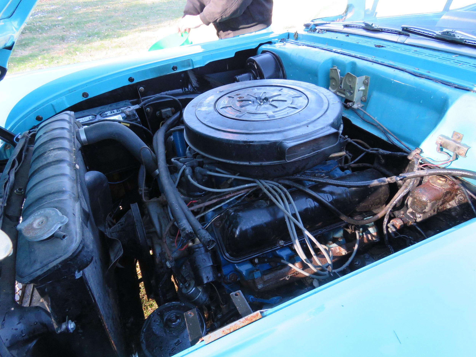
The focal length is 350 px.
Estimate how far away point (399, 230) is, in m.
0.831
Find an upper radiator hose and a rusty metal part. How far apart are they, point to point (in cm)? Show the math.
Upper radiator hose: pixel (122, 138), depth ≈ 97.4 cm
Rusty metal part: pixel (293, 275), depth ≈ 82.7 cm
Offset in the image plane ≈ 57.0 cm
Depth offset = 97.4 − 82.7 = 14.7 cm
Distance = √(offset in the image plane² + depth offset²) = √(57.0² + 14.7²) = 58.9 cm
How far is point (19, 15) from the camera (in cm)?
85.4
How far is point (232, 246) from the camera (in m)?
0.773
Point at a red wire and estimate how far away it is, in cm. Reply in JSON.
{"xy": [179, 231], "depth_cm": 84.5}
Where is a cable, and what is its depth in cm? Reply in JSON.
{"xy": [219, 189], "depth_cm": 80.9}
